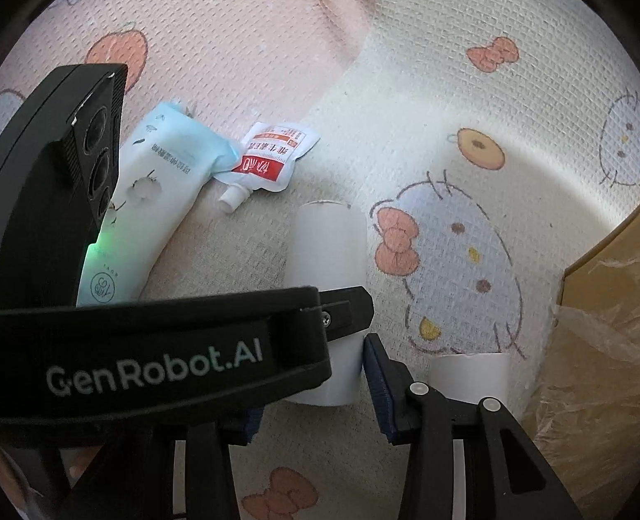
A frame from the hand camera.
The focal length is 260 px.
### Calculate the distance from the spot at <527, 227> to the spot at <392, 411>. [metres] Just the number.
0.181

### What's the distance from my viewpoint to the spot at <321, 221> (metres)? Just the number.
0.121

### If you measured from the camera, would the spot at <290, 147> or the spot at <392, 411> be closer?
spot at <392, 411>

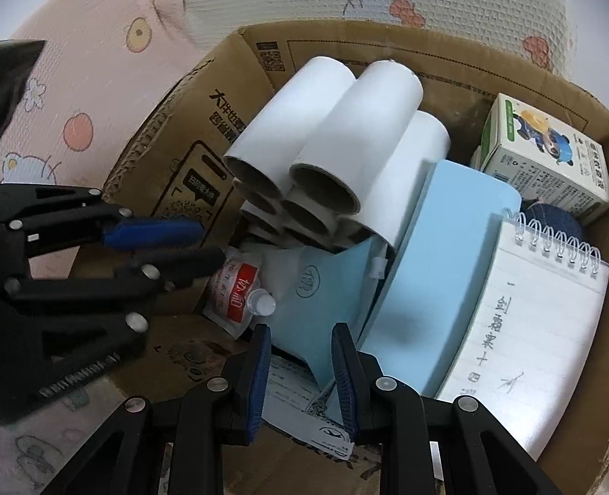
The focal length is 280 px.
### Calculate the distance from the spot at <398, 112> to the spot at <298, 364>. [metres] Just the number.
0.180

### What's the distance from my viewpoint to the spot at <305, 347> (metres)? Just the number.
0.161

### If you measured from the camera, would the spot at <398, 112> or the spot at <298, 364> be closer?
spot at <398, 112>

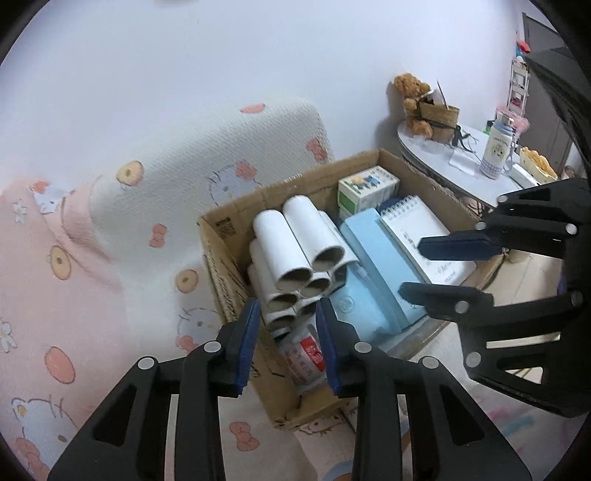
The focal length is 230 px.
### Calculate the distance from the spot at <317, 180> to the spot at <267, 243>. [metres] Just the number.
0.119

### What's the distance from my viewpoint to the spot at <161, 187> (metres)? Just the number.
0.358

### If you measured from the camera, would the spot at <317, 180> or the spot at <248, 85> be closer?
spot at <317, 180>

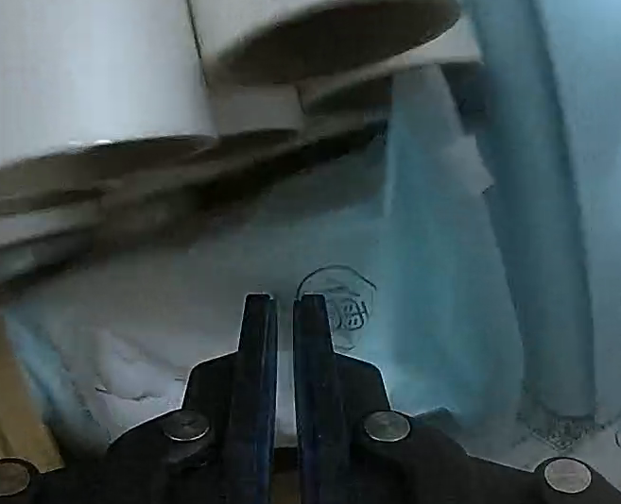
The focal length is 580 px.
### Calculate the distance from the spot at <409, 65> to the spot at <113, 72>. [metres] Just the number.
0.066

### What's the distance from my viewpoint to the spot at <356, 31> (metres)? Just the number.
0.096

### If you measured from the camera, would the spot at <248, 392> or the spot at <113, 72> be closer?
spot at <113, 72>

